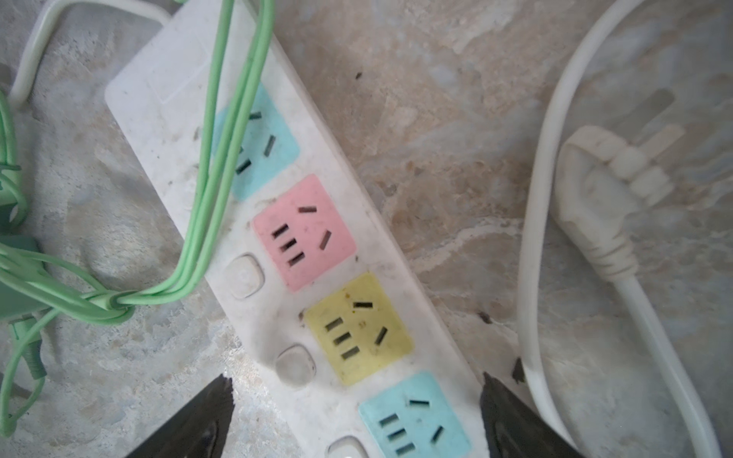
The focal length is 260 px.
Q1. Sliding the white plug straight sideways in the image until it meets the power strip, which direction would it travel: left or right?
A1. left

Q2. Seen by the camera, which item is not farther left, the white plug or the power strip?
A2. the white plug

